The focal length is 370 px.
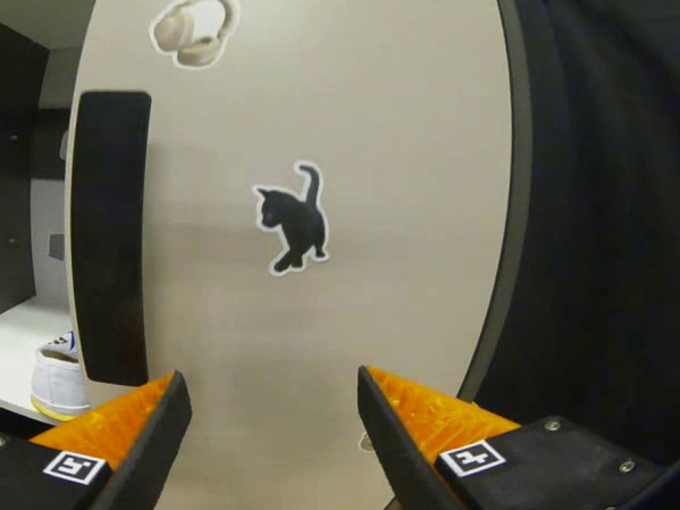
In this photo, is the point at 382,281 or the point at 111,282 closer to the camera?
the point at 111,282

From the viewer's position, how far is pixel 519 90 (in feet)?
0.621

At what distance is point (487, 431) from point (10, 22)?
574 mm

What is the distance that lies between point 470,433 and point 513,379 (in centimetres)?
75.1

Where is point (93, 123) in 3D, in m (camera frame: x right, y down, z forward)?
(-0.088, -0.053, 0.101)

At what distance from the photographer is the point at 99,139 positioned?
10.3 centimetres

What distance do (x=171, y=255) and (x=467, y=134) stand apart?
172 mm

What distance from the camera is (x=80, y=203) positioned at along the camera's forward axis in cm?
10.7

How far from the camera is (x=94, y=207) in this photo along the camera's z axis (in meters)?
0.110

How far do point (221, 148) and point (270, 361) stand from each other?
0.416 feet

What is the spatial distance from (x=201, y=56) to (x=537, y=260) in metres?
0.742

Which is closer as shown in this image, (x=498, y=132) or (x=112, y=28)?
(x=112, y=28)

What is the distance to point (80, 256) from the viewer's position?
0.113 metres

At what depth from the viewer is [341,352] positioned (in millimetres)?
196

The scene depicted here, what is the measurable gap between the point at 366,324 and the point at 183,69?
17.4 cm

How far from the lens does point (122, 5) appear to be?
0.116 m

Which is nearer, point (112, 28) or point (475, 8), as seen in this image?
point (112, 28)

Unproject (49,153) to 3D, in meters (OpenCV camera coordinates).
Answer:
(-0.419, -0.156, 0.383)

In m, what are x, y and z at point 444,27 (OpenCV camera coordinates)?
(0.070, -0.144, 0.167)

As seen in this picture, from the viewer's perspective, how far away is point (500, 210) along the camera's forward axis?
0.202 metres

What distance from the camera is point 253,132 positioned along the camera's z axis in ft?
0.504
